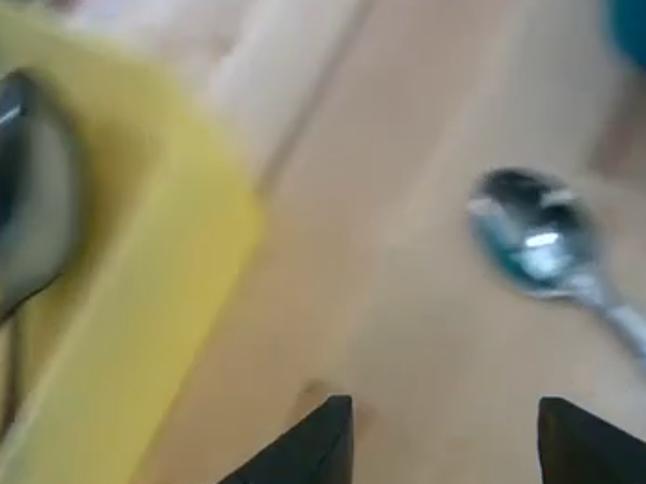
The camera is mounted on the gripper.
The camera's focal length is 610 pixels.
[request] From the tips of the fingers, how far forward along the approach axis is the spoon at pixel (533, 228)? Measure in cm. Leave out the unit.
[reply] 7.9
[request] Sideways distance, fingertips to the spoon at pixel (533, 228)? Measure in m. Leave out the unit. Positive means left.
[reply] -0.031
